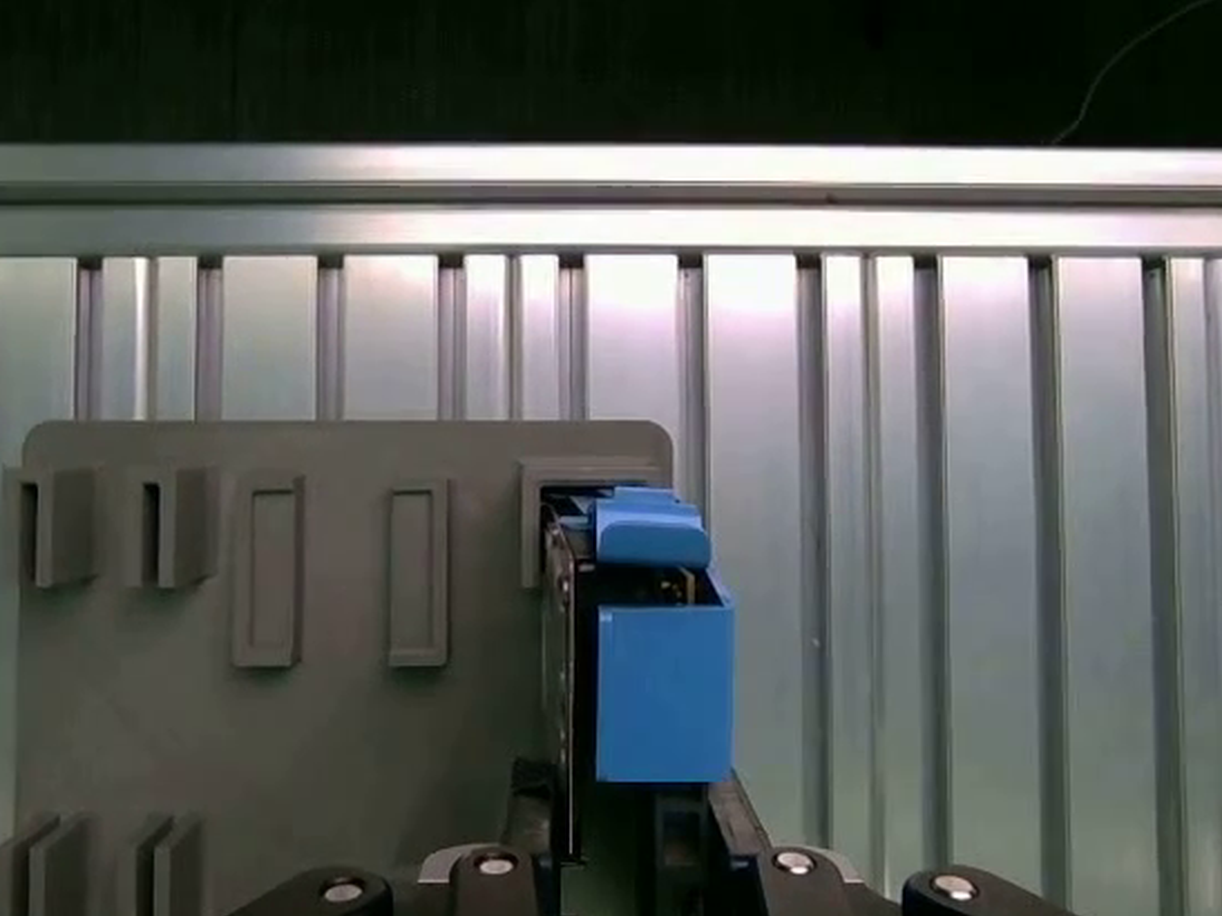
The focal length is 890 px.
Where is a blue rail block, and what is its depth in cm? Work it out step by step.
Position in the image: (664, 657)
Edge pixels: (665, 608), (665, 783)
Size in pixels = 783 − 608 = 175 px
Real size ≈ 2.5 cm
Distance = focal length × real size ÷ size in pixels = 890 × 2.5 ÷ 175 = 12.7 cm
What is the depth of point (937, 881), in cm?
10.1
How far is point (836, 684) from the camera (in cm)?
29.1
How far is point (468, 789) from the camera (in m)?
0.28
